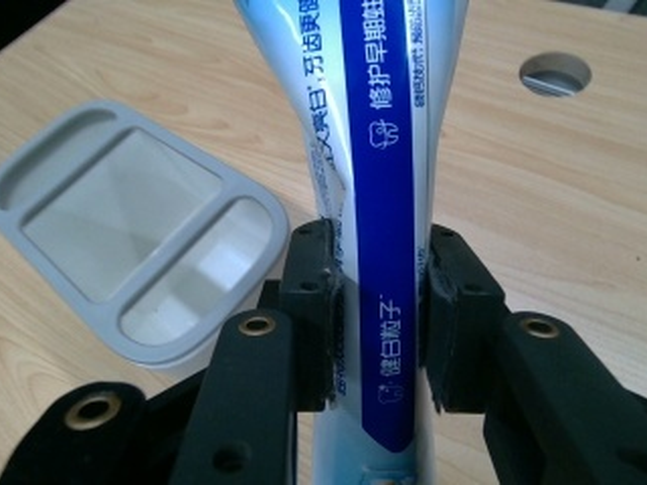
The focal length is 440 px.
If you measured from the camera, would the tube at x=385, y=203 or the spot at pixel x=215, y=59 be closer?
the tube at x=385, y=203

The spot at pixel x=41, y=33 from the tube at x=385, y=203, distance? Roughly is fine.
593 mm

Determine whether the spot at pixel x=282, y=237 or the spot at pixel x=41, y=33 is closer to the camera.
the spot at pixel x=282, y=237

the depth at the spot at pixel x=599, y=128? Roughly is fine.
286 mm

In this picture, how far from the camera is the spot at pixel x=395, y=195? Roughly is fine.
79 mm

